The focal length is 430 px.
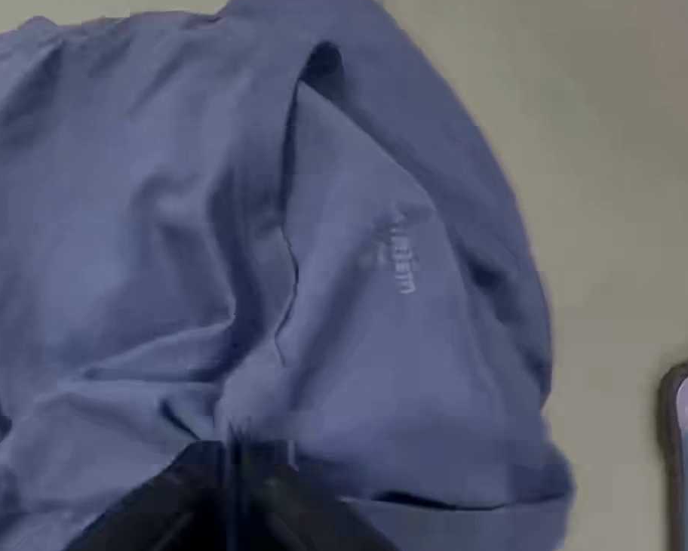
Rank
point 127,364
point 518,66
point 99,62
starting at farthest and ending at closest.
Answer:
point 518,66 → point 99,62 → point 127,364

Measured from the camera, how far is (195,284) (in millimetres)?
131

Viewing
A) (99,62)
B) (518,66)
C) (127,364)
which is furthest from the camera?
(518,66)

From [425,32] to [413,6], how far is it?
2.4cm

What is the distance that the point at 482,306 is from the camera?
0.428ft

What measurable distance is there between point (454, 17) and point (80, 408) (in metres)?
0.24

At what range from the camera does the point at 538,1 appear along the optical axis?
0.644 ft

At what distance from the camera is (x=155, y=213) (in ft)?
0.43

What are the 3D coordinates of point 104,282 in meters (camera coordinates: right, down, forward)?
(-0.079, 0.003, 0.126)

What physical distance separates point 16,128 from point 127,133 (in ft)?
0.19

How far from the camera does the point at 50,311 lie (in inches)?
5.09

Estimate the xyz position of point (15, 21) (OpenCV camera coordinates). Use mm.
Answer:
(-259, -221, 242)

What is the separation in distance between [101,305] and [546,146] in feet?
0.62

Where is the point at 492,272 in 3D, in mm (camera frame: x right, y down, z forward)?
(47, -1, 134)

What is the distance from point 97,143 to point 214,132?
5.3 centimetres

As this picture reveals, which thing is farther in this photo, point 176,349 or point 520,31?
point 520,31

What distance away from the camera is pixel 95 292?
4.96 inches

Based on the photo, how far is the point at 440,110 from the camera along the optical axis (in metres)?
0.15

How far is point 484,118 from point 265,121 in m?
0.10

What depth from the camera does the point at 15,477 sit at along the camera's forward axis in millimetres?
111

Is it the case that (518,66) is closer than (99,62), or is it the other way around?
(99,62)

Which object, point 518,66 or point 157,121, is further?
point 518,66

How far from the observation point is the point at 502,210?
14.1 cm
